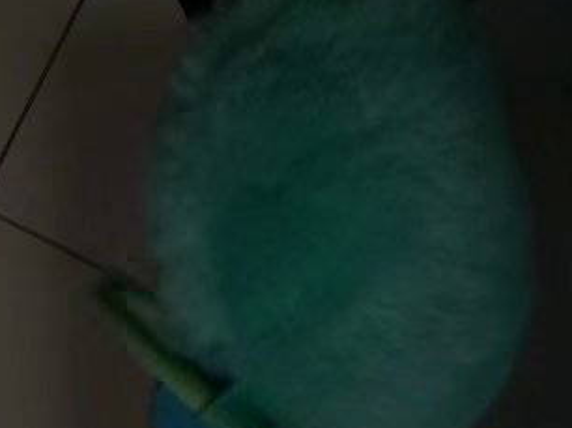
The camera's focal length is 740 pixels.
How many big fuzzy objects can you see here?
There is one big fuzzy object.
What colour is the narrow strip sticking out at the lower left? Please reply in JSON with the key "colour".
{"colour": "green"}
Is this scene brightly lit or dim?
Dim
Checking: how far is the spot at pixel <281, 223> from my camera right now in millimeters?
71 millimetres
